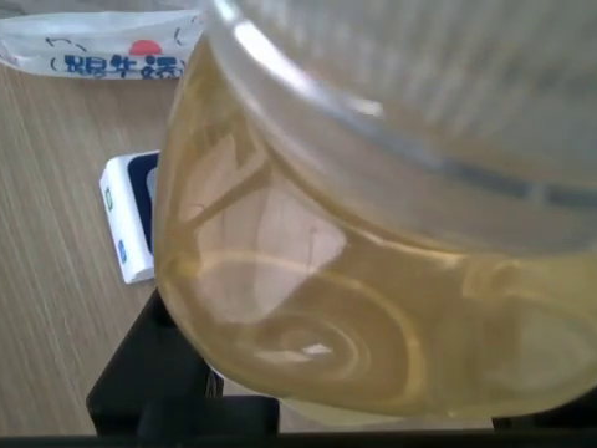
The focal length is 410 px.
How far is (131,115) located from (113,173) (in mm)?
99

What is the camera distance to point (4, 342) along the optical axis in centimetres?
29.0

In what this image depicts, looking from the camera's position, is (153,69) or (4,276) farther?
(153,69)

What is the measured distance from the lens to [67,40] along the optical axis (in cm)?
31.7

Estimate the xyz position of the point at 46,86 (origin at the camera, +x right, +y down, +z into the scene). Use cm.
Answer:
(-22.4, -12.3, 35.9)

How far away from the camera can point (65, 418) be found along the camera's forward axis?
29.1 cm

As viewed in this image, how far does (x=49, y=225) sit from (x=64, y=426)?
5.98 inches

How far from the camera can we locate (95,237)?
33.9cm

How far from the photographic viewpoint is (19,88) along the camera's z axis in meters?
0.348

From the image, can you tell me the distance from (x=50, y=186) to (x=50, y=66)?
0.100 meters

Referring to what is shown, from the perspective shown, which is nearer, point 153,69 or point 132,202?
point 132,202

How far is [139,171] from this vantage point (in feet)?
1.034

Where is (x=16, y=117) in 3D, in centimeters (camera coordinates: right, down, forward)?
(-23.8, -9.0, 34.0)

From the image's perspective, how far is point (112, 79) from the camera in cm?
36.7

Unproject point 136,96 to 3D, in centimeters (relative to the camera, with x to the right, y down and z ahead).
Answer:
(-15.9, -12.5, 39.6)

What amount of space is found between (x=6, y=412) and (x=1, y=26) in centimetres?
27.5

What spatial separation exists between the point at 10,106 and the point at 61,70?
5.2 cm

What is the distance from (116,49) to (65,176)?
0.115 meters

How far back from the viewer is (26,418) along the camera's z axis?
0.282 m

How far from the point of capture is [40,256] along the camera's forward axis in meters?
0.317
